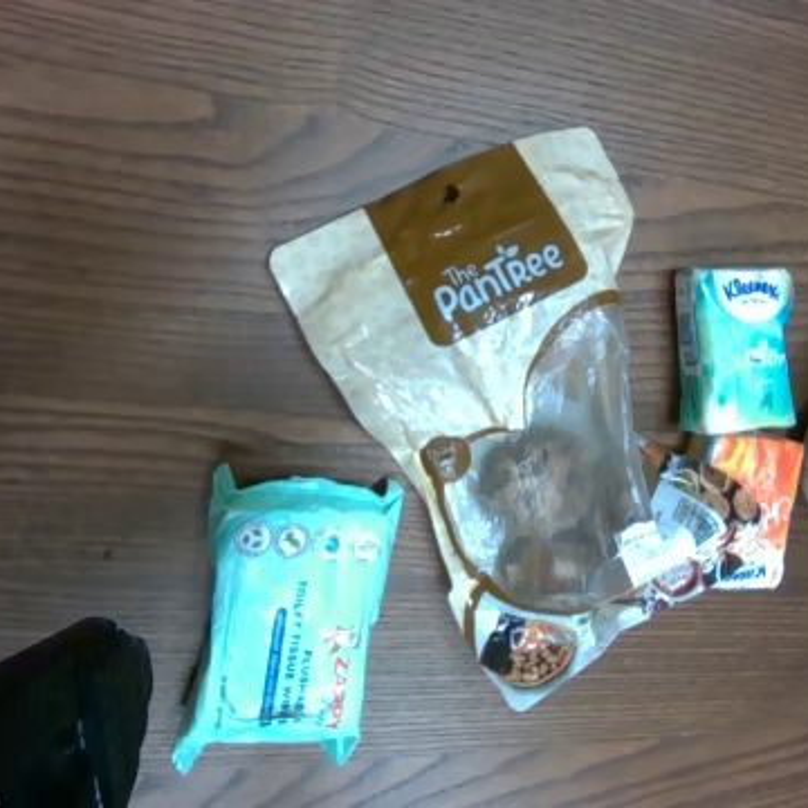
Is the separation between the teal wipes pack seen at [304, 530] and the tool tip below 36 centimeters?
Yep

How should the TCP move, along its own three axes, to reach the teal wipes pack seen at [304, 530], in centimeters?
It's 7.2 centimeters to the left, 10.2 centimeters down and 17.0 centimeters forward in the gripper's frame.

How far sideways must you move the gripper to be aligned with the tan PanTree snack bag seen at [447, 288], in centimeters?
It comes to 1.4 centimeters to the left.

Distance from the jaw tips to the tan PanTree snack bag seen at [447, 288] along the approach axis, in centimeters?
Approx. 20.6 centimeters.

